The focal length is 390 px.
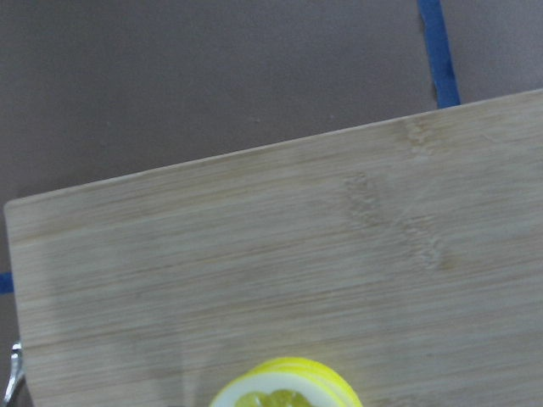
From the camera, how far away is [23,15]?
199 millimetres

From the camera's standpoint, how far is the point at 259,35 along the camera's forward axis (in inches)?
7.53

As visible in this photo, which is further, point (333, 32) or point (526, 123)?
point (333, 32)

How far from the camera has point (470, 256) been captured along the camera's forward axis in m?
0.165

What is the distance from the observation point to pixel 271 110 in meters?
0.190

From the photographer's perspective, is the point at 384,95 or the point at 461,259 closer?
the point at 461,259

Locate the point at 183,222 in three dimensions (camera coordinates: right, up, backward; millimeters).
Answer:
(-40, -9, -175)

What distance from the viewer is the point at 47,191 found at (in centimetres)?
19.4

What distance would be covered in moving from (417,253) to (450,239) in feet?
0.048

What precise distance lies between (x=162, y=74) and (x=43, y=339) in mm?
135

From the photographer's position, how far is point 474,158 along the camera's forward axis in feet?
0.551

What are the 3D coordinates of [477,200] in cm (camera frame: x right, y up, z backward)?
(8.7, 0.1, -16.7)

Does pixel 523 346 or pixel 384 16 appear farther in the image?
pixel 384 16

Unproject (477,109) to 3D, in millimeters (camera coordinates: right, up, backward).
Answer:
(88, 40, -169)

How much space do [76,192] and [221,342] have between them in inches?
3.70

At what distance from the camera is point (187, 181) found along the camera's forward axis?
0.176 metres

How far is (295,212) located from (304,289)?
1.32 inches

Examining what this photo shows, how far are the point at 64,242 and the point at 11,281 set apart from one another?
4.0 cm

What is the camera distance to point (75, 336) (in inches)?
6.89

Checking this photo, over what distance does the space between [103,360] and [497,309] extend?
0.171m

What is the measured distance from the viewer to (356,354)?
0.166 meters
